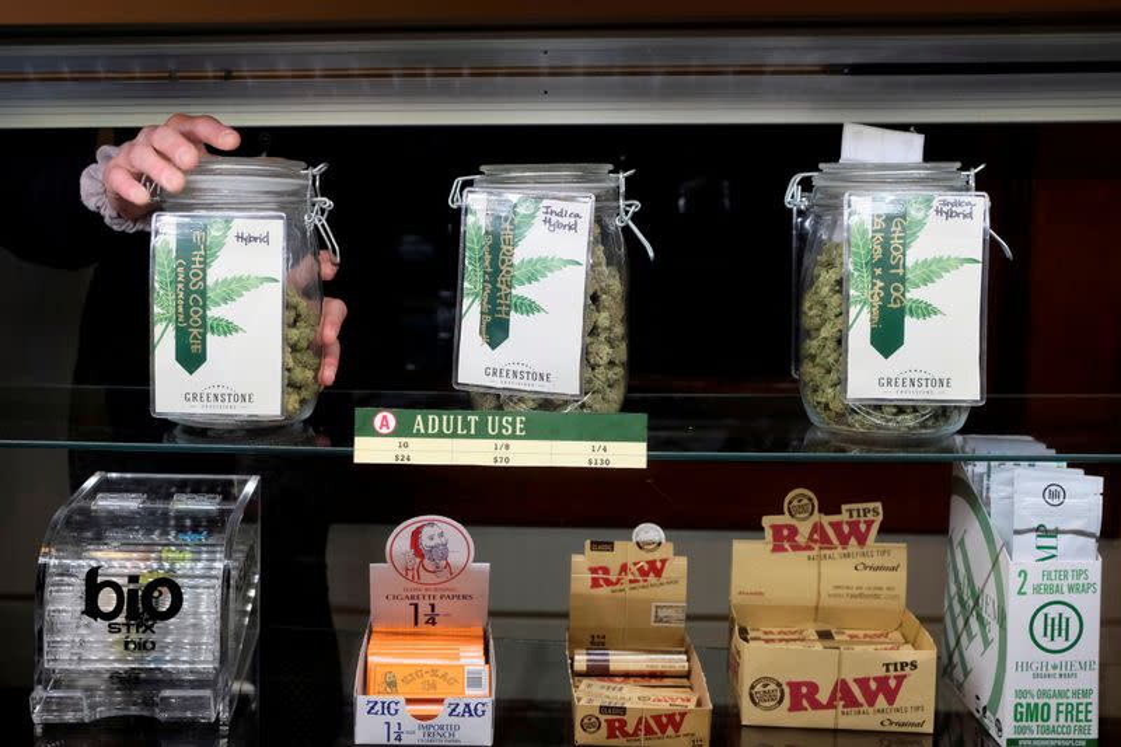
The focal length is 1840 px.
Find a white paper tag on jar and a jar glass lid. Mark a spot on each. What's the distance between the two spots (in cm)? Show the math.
White paper tag on jar: at (523, 292), depth ≈ 117.1 cm
Jar glass lid: at (890, 174), depth ≈ 119.9 cm
Offset in the image plane ≈ 25.1 cm
Depth offset = 119.9 − 117.1 = 2.8 cm
Straight-line distance = √(offset in the image plane² + depth offset²) = √(25.1² + 2.8²) = 25.3 cm
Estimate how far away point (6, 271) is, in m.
1.520
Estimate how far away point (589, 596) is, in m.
1.313
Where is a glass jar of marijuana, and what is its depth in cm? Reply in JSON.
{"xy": [837, 311], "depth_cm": 119.0}
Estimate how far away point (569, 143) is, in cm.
141.2
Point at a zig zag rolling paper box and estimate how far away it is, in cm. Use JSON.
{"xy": [428, 642], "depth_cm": 127.5}
